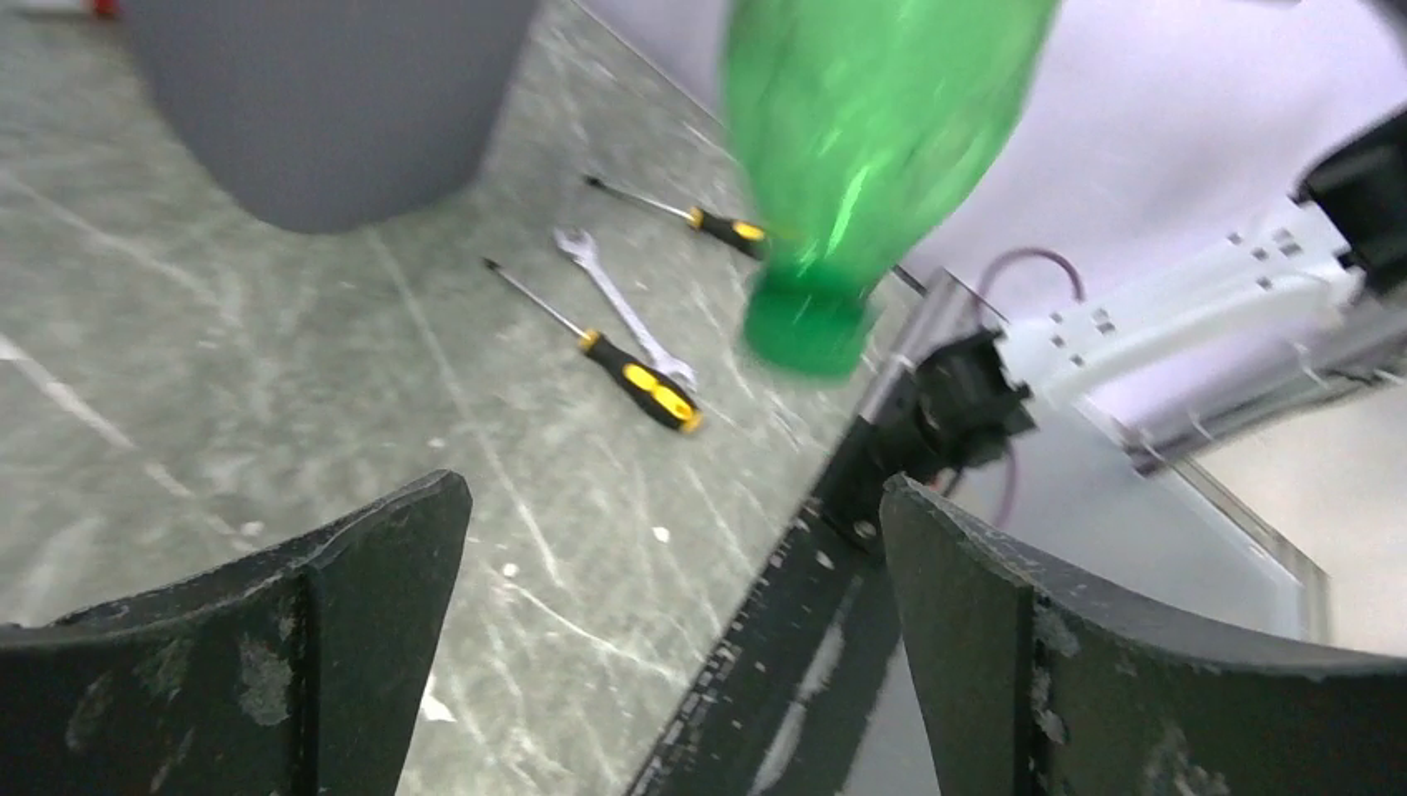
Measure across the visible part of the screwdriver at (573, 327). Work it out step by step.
Physical size ≈ 20.6 cm
Edges: (486, 258), (696, 426)
Size in pixels = √((696 − 486)² + (426 − 258)²) = 269 px
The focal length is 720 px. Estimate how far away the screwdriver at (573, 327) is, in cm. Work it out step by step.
Depth = focal length × physical size / size in pixels = 720 × 20.6 / 269 = 55.1 cm
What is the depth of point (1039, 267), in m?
0.752
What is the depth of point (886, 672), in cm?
51.5
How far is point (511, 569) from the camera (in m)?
0.440
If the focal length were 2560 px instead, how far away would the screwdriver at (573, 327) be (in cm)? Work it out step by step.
Depth = focal length × physical size / size in pixels = 2560 × 20.6 / 269 = 196.0 cm
